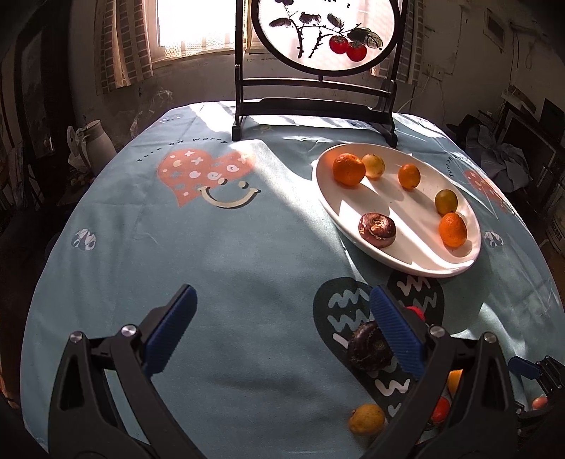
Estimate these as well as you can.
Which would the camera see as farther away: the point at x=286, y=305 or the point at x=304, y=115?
The point at x=304, y=115
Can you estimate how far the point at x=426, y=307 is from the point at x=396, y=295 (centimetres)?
4.0 cm
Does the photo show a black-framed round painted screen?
Yes
